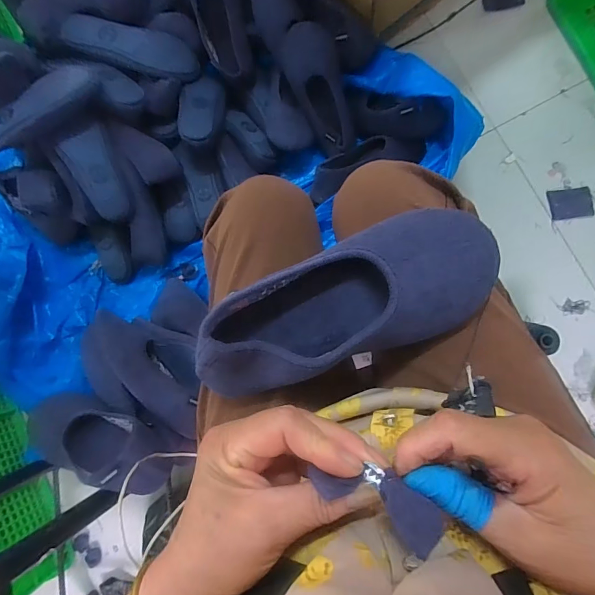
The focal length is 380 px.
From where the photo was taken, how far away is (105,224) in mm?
832

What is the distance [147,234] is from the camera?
80.4 cm

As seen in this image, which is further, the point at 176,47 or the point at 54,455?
the point at 176,47

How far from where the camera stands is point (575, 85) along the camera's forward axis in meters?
0.797

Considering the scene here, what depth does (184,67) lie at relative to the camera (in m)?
0.777

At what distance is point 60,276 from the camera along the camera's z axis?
0.906 meters

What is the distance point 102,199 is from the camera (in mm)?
769

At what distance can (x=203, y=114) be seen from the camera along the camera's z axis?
75.4 centimetres

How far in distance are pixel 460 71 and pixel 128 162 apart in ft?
2.378

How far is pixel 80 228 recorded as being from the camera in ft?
2.789

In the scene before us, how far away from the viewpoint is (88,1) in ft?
2.406

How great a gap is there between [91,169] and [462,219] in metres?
0.723

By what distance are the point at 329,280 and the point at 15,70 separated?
0.741 meters

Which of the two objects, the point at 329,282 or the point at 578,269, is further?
the point at 578,269

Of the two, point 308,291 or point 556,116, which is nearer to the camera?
point 308,291

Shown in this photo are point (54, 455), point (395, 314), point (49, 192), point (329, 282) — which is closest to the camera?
point (395, 314)

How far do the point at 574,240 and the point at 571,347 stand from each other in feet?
0.702

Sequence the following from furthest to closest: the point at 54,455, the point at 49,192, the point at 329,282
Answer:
the point at 49,192, the point at 54,455, the point at 329,282

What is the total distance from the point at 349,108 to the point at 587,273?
587 millimetres

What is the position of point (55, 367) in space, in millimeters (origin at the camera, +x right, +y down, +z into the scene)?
(-561, 164, 890)

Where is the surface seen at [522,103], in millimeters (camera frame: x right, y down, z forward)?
(475, -409, 809)

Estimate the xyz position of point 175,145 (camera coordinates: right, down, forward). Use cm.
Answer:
(-24.4, -30.4, 76.6)

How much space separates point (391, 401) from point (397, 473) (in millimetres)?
100
